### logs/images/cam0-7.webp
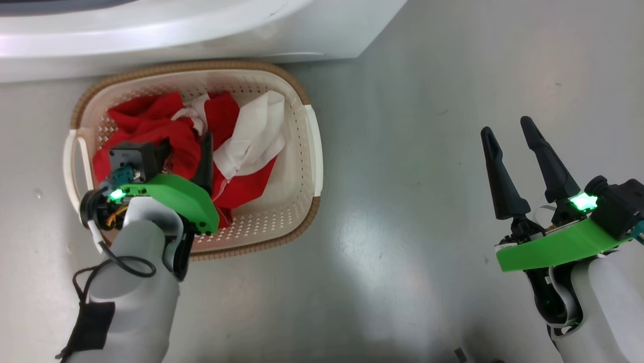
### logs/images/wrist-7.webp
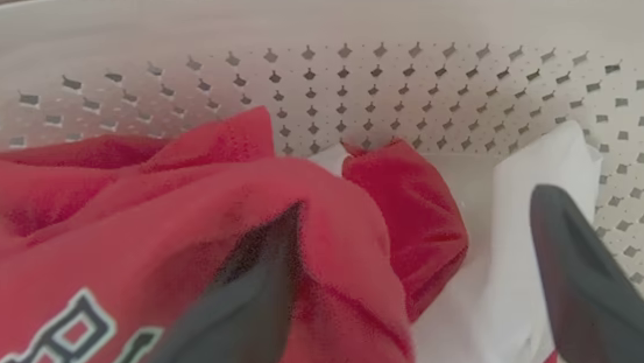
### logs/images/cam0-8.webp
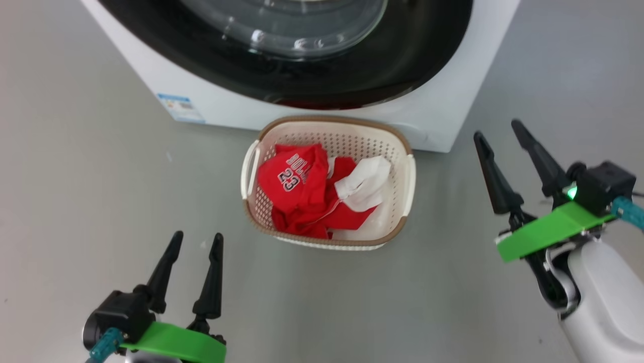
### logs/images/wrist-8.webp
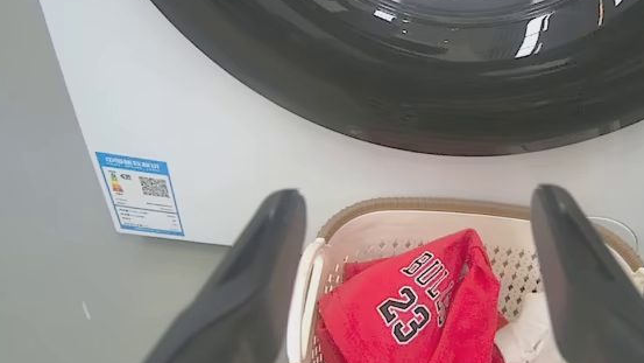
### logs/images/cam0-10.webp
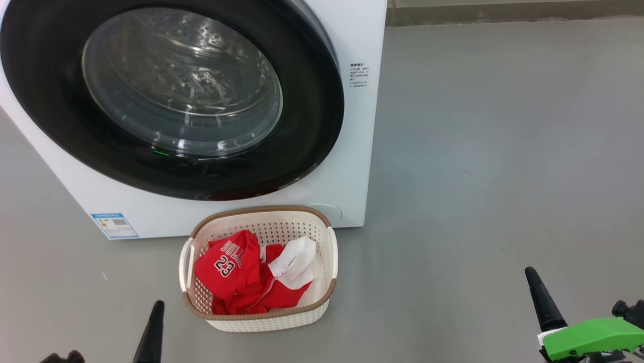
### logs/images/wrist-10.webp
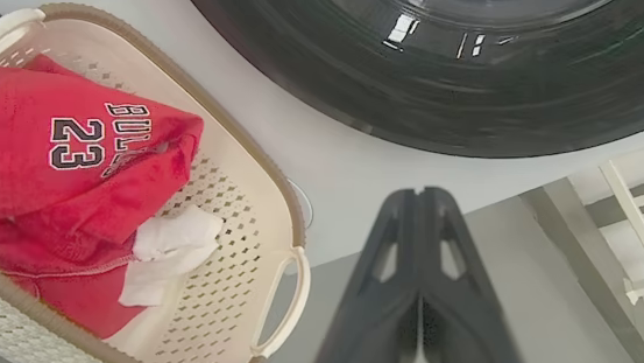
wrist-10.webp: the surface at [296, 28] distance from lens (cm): 42.7
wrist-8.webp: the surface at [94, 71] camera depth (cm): 52.4
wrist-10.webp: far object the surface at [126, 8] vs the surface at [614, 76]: surface at [126, 8]
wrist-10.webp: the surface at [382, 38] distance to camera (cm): 42.8
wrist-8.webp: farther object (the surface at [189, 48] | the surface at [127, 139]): surface at [127, 139]
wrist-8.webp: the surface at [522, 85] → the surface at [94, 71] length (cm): 36.5
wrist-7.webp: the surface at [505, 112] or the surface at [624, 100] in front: surface at [624, 100]
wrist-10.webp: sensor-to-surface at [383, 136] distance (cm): 46.9
